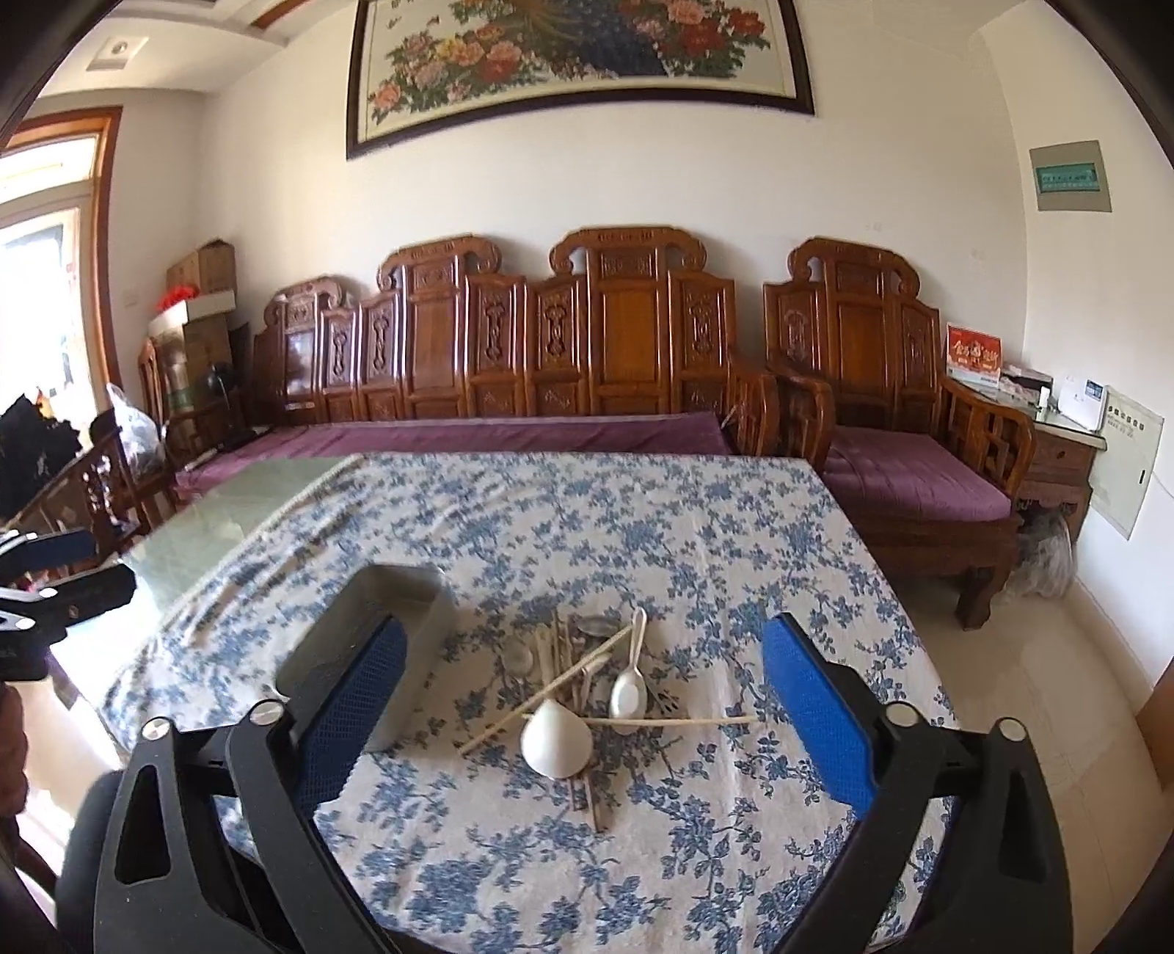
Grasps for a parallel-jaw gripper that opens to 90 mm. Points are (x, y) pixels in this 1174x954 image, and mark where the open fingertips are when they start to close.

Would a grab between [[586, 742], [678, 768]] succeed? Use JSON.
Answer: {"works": false, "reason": "finger_hits_object"}

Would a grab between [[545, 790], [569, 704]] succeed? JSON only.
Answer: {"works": true}

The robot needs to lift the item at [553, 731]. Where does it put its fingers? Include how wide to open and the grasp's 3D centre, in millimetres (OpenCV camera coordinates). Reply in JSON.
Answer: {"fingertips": [[511, 755], [606, 742]], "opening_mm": 76, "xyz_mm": [-20, 200, 317]}

